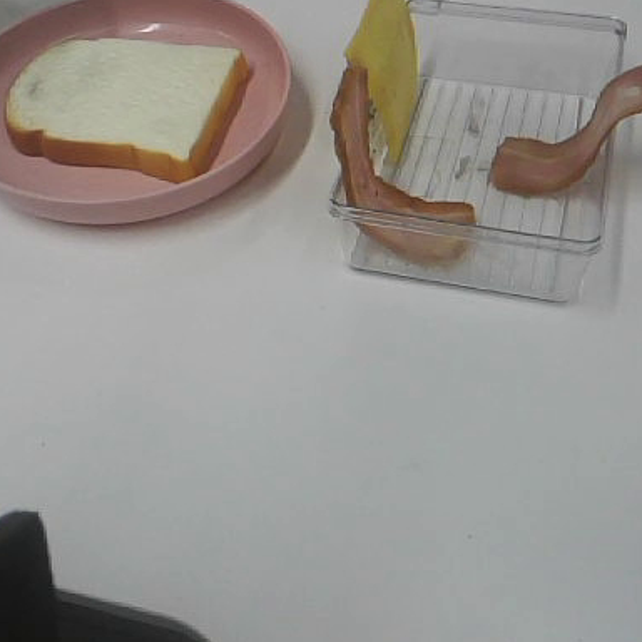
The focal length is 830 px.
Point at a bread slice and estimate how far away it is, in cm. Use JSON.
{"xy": [146, 106], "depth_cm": 48.4}
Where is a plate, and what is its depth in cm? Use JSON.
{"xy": [86, 194], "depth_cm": 47.2}
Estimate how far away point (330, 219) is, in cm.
46.0
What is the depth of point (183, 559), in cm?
34.6
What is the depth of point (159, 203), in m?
0.446
